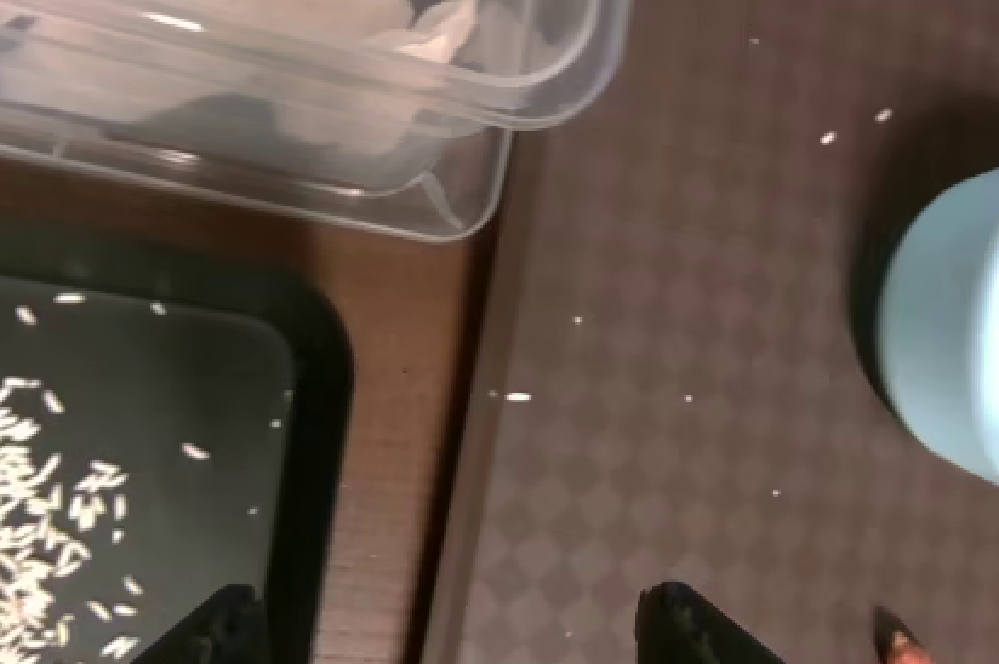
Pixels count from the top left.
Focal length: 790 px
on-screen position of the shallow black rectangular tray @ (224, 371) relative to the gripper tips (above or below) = Above
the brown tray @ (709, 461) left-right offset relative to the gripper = Right 8.6 cm
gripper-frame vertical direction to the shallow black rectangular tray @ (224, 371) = Down
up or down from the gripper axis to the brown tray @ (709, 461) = Down
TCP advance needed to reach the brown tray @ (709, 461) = 14.4 cm
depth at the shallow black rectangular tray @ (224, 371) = 21.7 cm
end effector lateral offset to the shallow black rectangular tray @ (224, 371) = Left 6.1 cm
